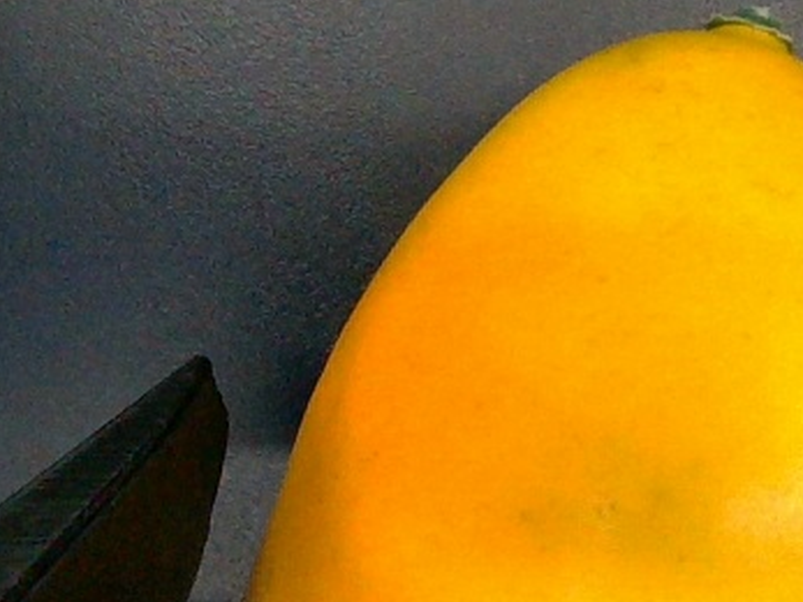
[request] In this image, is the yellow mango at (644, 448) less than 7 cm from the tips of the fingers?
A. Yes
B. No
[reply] A.
